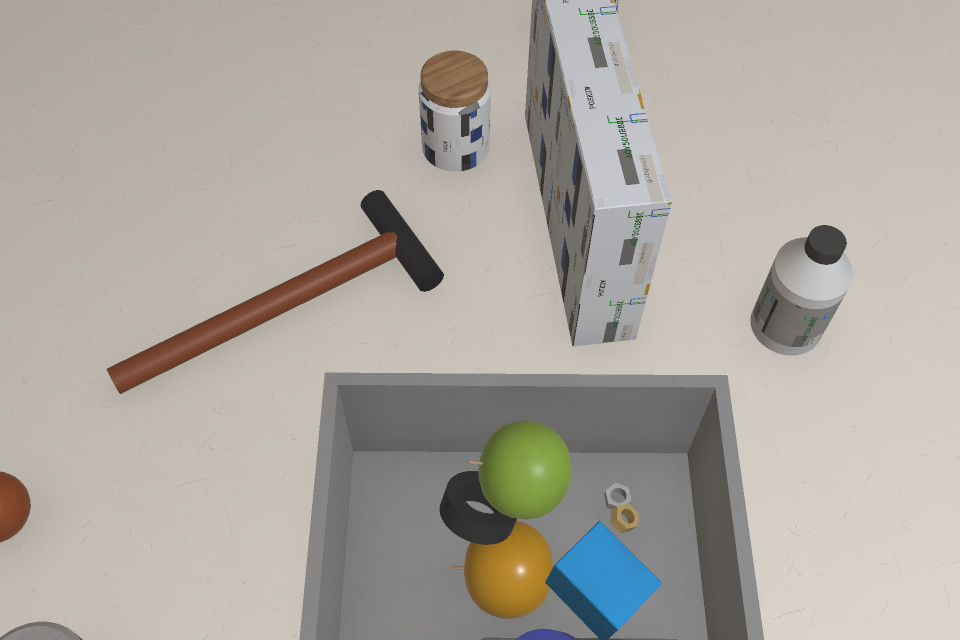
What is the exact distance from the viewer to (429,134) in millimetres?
989

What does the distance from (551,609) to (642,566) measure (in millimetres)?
124

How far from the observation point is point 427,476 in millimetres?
853

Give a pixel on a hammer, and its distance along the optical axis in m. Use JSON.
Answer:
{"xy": [290, 294], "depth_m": 0.922}

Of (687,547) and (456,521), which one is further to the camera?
(687,547)

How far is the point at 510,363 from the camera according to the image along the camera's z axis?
35.96 inches

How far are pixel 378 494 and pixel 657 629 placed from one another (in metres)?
0.244

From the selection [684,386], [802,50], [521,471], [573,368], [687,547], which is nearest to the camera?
[521,471]

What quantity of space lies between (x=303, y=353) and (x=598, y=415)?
0.276m

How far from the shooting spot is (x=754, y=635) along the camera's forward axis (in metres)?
0.670

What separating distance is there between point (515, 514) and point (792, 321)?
316 mm

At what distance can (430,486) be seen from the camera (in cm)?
84.9

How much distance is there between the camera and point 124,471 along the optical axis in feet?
2.812

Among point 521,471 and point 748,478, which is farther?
point 748,478

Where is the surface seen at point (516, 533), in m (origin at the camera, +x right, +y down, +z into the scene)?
(0.027, 0.156, 0.757)

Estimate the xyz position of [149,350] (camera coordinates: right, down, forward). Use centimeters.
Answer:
(-28.4, 2.6, 89.0)

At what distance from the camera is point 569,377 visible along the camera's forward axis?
2.526ft

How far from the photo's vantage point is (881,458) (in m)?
0.867
